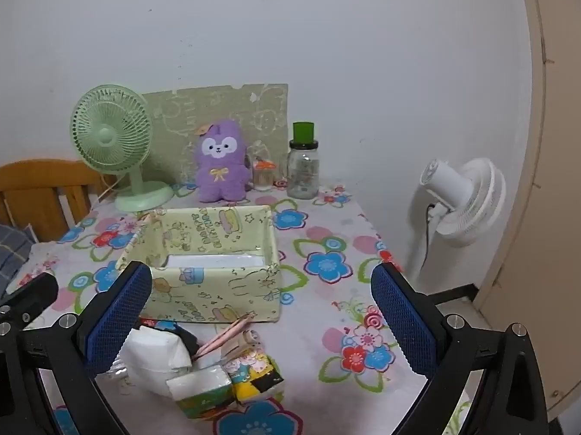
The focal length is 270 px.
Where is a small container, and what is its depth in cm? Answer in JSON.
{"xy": [302, 160], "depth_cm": 62.5}
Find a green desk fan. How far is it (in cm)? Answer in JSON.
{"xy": [110, 127], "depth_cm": 49.9}
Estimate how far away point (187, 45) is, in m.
0.641
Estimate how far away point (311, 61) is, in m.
0.661
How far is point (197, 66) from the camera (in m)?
0.666
